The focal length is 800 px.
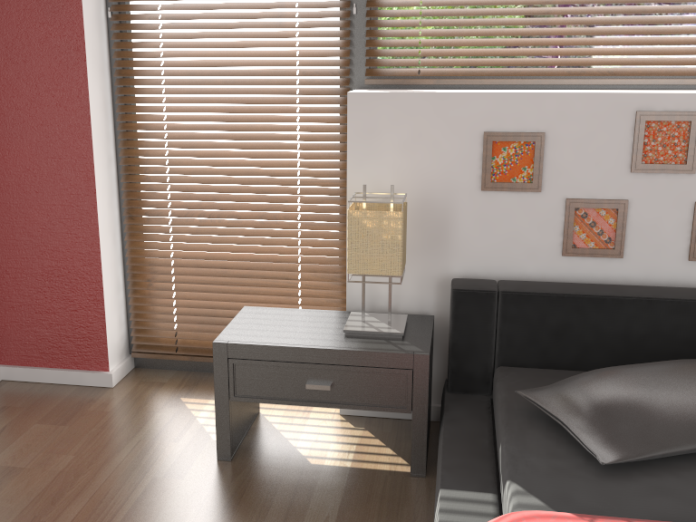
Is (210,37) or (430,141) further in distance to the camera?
(210,37)

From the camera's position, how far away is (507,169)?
109 inches

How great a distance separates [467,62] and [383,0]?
383 millimetres

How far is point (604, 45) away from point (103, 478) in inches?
90.4

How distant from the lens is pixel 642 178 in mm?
2716

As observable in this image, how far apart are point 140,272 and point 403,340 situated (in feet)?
4.23

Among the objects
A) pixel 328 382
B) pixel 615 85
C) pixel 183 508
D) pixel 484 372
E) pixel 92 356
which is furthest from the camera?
pixel 92 356

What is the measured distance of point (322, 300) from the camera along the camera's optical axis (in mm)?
3277

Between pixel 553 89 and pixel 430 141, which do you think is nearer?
pixel 430 141

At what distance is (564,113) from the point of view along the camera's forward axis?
270 cm

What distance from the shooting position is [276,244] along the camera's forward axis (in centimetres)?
323

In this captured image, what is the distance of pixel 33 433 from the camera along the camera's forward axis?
2.87 meters

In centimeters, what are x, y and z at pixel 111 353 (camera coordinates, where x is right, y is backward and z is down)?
(-98, -329, 38)

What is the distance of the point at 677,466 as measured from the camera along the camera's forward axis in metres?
2.07

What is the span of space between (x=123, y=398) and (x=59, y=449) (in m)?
0.45

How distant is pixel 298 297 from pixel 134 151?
2.93 ft

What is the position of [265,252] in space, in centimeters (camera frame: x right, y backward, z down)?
(-34, -324, -3)

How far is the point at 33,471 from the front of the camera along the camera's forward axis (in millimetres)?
2601

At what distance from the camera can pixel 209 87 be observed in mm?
3138

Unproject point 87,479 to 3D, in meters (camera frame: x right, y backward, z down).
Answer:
(-0.84, -2.56, 0.71)

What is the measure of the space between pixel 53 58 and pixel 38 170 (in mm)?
440

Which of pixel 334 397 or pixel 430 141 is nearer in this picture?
pixel 334 397

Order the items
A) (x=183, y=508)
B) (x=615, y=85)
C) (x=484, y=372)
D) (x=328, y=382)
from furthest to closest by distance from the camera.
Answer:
(x=615, y=85)
(x=484, y=372)
(x=328, y=382)
(x=183, y=508)
